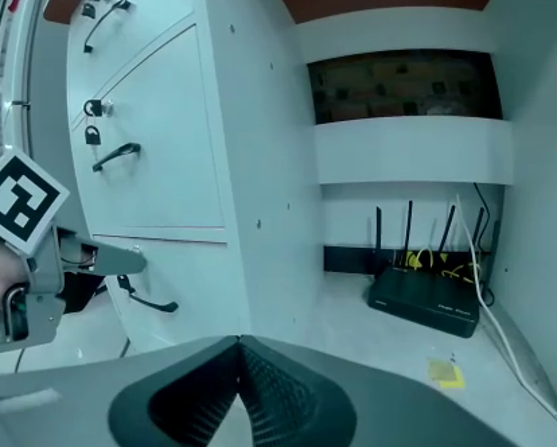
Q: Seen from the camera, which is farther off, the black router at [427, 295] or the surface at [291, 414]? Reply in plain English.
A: The black router at [427, 295] is more distant.
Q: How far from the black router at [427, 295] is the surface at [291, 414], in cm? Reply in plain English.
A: approx 49.6 cm
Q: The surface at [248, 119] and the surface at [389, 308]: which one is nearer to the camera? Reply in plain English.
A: the surface at [248, 119]
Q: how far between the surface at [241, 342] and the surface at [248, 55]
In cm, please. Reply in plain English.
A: It comes to 24.7 cm.
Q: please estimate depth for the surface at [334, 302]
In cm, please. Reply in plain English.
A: The camera is 50.0 cm from the surface at [334, 302].
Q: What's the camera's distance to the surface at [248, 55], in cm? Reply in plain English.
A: It's about 17.5 cm away.
